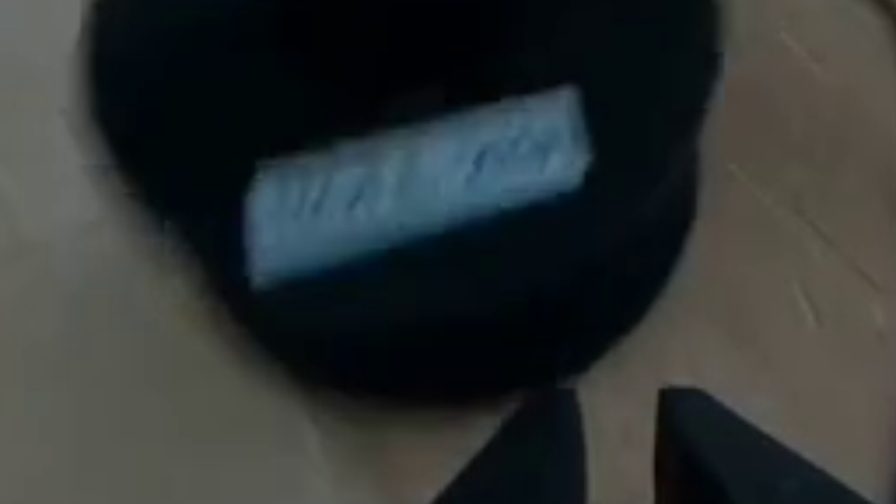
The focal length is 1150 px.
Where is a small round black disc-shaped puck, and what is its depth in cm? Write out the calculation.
Position in the image: (404, 106)
Edge pixels: (92, 96), (708, 96)
Size in the image = 708 - 92 = 616 px
True size ≈ 6.5 cm
Depth = focal length · true size / size in the image = 1150 · 6.5 / 616 = 12.1 cm
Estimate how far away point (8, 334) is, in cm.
14.6
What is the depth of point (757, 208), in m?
0.147
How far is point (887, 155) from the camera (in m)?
0.149
